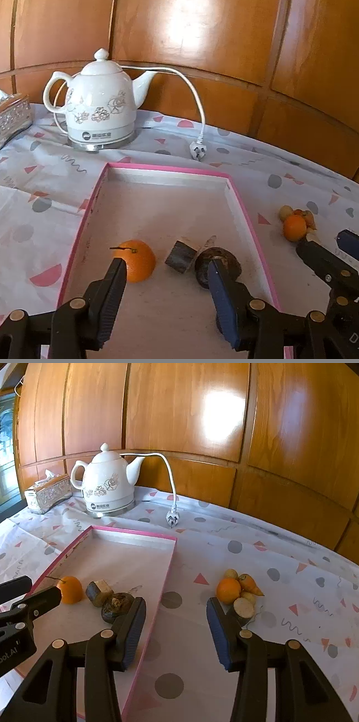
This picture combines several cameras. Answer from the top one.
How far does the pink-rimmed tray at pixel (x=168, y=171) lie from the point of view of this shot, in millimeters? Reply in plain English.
Seen from the camera, the pink-rimmed tray at pixel (x=168, y=171) lies at a depth of 306 mm.

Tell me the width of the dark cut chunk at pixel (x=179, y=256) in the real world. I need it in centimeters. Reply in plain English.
To grasp the dark cut chunk at pixel (x=179, y=256), the gripper must open about 2.3 cm.

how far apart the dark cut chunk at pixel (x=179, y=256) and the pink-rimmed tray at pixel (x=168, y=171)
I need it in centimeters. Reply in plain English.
As the crow flies, the dark cut chunk at pixel (x=179, y=256) to the pink-rimmed tray at pixel (x=168, y=171) is 15.2 cm.

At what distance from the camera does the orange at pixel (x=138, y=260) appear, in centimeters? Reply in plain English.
The camera sees the orange at pixel (x=138, y=260) at a depth of 17.8 cm.

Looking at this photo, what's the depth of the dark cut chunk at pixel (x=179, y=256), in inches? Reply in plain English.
Along the camera's viewing axis, the dark cut chunk at pixel (x=179, y=256) is 7.5 in out.

